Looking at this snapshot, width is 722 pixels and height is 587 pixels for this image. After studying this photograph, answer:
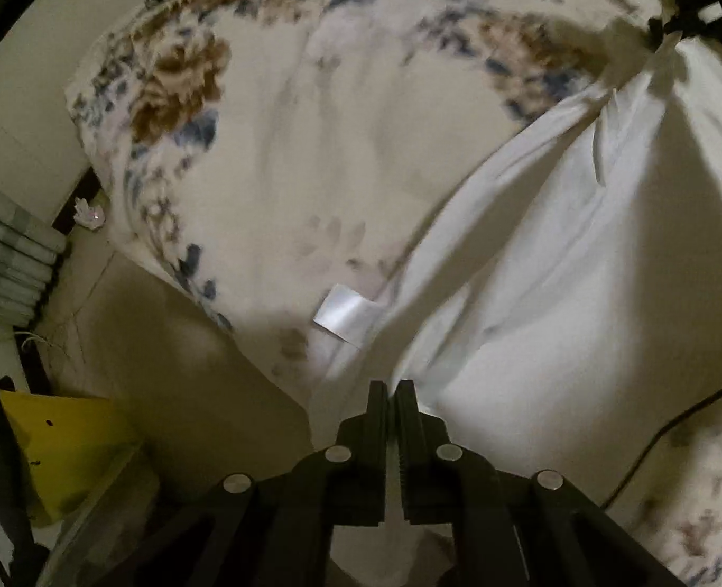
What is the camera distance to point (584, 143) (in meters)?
0.15

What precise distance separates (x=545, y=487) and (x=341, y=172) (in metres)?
0.21

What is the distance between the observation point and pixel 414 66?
20.8 centimetres

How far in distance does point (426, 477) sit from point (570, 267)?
6.30 inches

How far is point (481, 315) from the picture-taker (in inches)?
5.94

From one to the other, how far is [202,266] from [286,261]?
7.3cm

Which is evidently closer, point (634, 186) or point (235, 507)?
point (235, 507)

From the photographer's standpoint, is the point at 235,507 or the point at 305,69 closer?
the point at 235,507

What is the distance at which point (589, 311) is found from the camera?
0.555ft

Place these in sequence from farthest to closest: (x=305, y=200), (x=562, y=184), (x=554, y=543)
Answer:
(x=305, y=200) > (x=562, y=184) > (x=554, y=543)

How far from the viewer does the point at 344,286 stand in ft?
0.65

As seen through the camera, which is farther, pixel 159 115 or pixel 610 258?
pixel 159 115

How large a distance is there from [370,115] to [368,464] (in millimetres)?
217

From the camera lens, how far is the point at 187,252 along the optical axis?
229mm

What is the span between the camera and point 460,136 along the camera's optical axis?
0.625ft

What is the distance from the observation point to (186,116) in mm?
256

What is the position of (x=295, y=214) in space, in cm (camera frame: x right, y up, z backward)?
(-4.5, 5.3, -21.4)

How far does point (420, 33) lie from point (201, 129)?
21.6 centimetres

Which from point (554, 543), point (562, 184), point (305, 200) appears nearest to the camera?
point (554, 543)

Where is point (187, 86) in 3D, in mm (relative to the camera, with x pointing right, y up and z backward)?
(-195, 226, -264)

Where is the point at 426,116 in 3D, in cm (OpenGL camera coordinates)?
(4.2, 12.3, -19.8)

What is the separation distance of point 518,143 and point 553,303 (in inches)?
4.24

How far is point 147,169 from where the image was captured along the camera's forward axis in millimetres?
250
